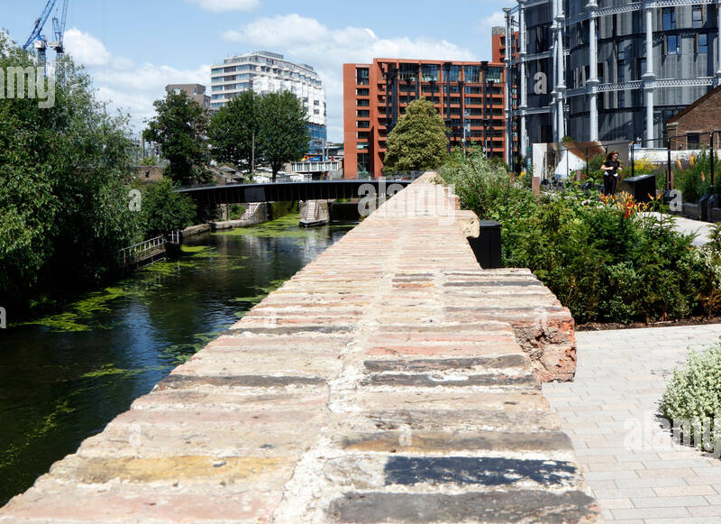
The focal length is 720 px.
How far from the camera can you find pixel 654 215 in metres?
9.75

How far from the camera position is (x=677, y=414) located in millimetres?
5066

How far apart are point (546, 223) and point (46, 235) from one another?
19.6 meters

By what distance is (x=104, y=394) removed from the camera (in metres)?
16.7

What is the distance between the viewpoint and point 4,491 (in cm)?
1194

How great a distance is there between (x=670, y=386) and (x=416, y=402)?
390 centimetres

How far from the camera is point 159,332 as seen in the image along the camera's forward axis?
22.8 meters

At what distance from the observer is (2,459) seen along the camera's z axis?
13.4 meters

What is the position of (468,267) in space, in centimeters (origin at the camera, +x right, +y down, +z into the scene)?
(78, 4, 515)

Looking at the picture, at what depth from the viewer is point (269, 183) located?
1912 inches

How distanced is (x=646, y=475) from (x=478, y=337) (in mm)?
2129

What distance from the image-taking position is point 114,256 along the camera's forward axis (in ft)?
103

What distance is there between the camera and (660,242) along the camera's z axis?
29.7 ft

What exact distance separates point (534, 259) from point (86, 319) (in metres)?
19.2

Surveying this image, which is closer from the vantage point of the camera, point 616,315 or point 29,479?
point 616,315

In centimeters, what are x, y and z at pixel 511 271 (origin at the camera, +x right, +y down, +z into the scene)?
(110, 7, 518)

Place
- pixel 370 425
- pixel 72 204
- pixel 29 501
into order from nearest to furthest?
pixel 29 501 → pixel 370 425 → pixel 72 204

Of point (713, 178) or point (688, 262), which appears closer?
point (688, 262)

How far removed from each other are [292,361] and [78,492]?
41.7 inches

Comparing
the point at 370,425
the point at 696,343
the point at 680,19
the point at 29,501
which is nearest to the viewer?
the point at 29,501

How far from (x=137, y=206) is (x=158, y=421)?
108ft

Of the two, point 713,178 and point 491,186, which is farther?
point 713,178

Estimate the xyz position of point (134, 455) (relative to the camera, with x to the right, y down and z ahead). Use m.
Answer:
(-0.60, 0.51, 1.96)
